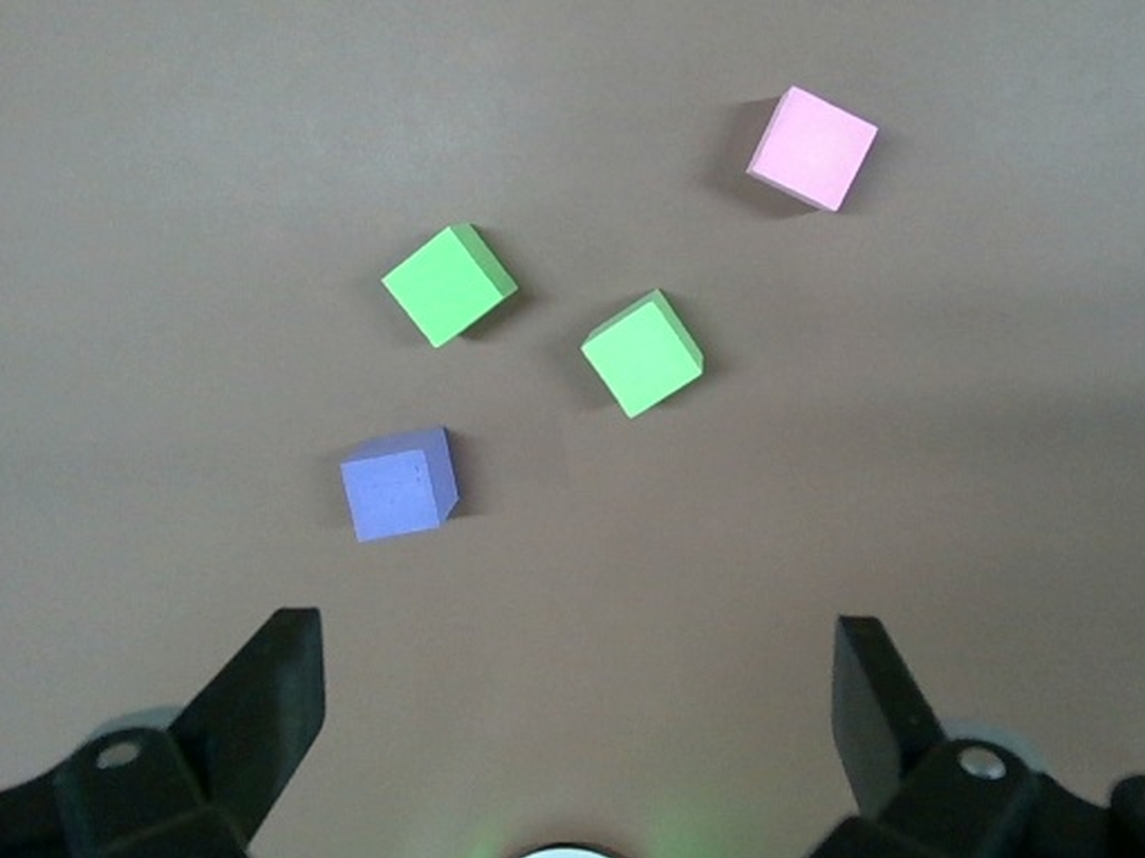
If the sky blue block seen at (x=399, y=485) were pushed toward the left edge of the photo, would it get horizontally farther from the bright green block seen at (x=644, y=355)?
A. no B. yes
B. yes
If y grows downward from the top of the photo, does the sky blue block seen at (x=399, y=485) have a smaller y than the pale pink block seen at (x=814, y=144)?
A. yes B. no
B. no
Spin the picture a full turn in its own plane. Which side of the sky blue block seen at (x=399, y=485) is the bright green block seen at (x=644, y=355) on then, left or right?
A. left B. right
B. right
